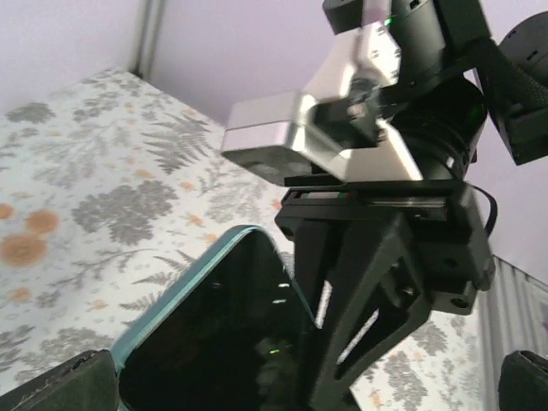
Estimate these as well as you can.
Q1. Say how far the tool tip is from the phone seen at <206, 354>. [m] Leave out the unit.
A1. 0.044

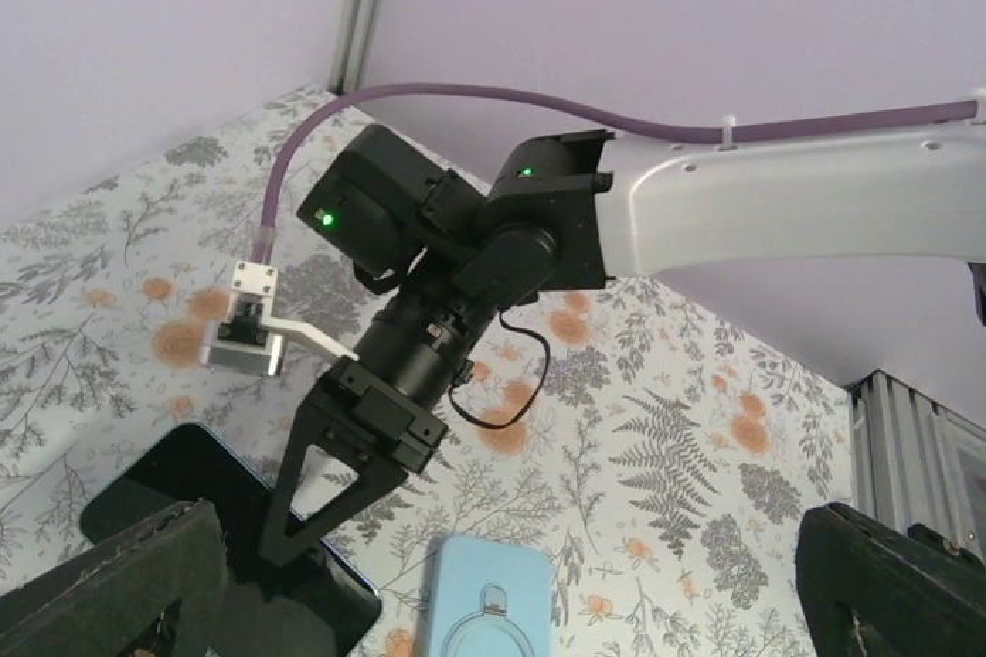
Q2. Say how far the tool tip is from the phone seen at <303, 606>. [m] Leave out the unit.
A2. 0.275

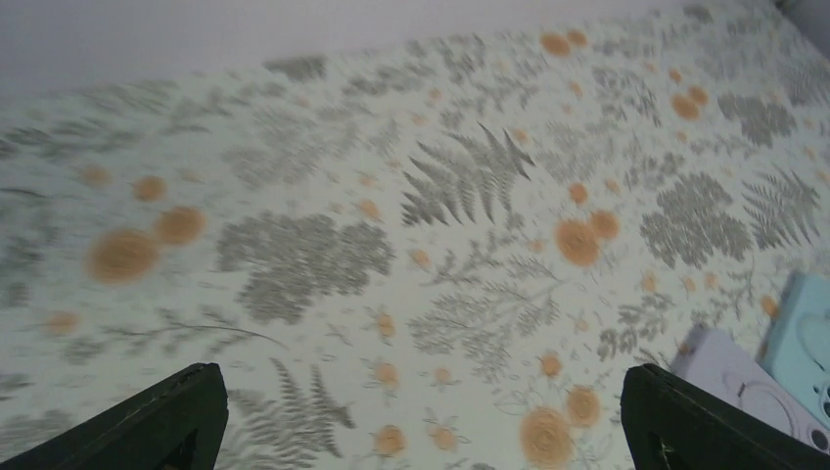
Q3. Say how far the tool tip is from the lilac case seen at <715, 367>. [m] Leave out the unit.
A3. 0.386

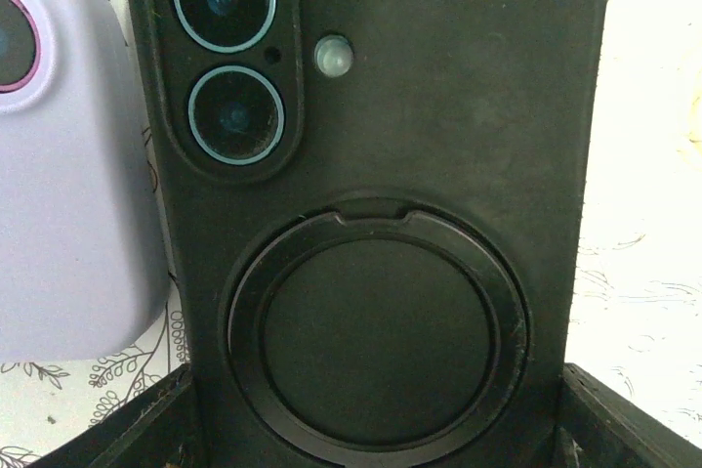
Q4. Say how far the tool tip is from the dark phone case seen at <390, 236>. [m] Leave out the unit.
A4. 0.040

